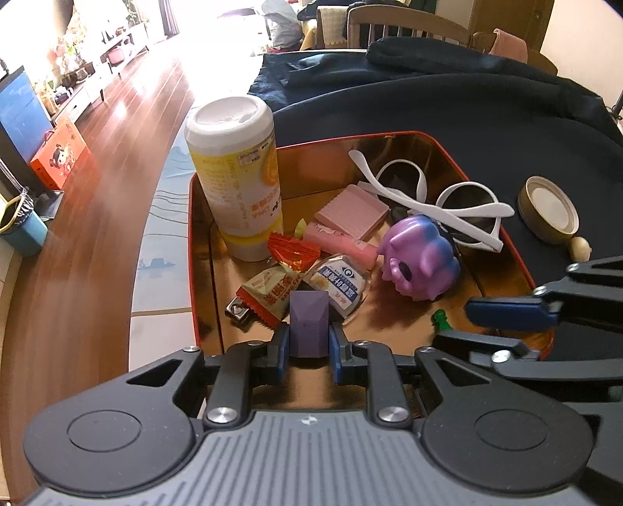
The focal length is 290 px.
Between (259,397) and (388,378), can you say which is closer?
(388,378)

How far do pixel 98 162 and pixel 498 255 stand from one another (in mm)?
2161

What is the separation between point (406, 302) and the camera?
194 millimetres

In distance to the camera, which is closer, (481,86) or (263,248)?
(263,248)

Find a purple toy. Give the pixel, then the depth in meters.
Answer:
[419,259], 0.154 meters

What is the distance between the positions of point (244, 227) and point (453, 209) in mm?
129

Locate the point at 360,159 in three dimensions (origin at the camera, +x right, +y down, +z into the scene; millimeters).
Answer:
(38, -72, 199)

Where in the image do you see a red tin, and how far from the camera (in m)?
(415, 148), 0.211 m

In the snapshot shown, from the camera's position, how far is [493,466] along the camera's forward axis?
0.035m

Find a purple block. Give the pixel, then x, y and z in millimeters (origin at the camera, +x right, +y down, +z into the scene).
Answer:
[309,325], at (1, 34, 150)

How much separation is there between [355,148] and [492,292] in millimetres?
145

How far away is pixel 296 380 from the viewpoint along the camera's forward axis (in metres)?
0.168

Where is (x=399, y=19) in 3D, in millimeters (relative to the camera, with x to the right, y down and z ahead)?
(319, -830, 713)

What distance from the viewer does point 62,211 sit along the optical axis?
4.258 ft

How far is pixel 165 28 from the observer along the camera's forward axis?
2.881 metres

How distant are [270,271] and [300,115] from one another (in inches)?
7.49

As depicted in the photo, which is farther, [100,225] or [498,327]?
[100,225]

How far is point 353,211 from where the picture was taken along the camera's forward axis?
22.1 cm

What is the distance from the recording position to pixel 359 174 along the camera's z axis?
0.758 feet

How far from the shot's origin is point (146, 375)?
73 mm
